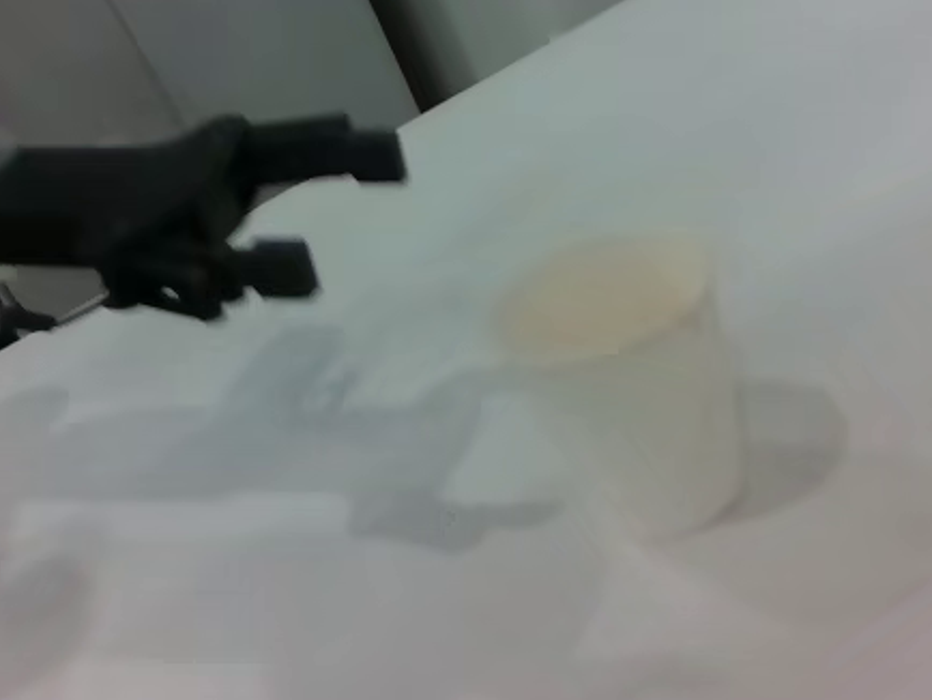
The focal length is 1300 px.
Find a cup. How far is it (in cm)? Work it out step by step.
Position in the image: (662, 413)
Opposite edges: (592, 240), (653, 537)
Apparent span = sqrt((653 - 592)^2 + (537 - 240)^2) = 303 px
Real span ≈ 10.0 cm
Distance = focal length * real span / apparent span = 1300 * 10.0 / 303 = 42.9 cm
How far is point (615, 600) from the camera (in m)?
0.414
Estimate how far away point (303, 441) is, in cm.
56.3
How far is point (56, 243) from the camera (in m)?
0.419
